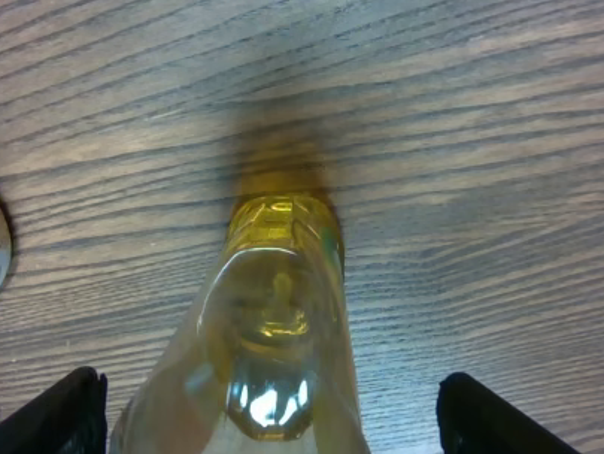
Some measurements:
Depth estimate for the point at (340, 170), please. Along the camera's viewing axis, the point at (340, 170) is 18.3 cm out.
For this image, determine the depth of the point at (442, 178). The point at (442, 178) appears at a camera distance of 18.3 cm.
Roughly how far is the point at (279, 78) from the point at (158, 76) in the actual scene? The actual distance between the point at (279, 78) and the point at (158, 76) is close to 4.5 cm.
